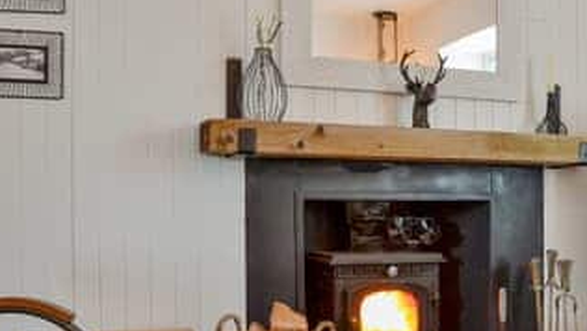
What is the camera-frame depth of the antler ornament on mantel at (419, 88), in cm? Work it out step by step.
Edge pixels: (438, 53), (427, 128)
True span across the view: about 31.9 cm
Apparent span = sqrt((438 - 427)^2 + (128 - 53)^2) = 76 px
Focal length: about 750 px
Distance = focal length * true span / apparent span = 750 * 31.9 / 76 = 314.8 cm
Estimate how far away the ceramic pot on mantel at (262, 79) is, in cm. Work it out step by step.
Edge pixels: (266, 45), (264, 121)
True span across the view: about 29.3 cm
Apparent span = sqrt((266 - 264)^2 + (121 - 45)^2) = 76 px
Distance = focal length * true span / apparent span = 750 * 29.3 / 76 = 289.1 cm
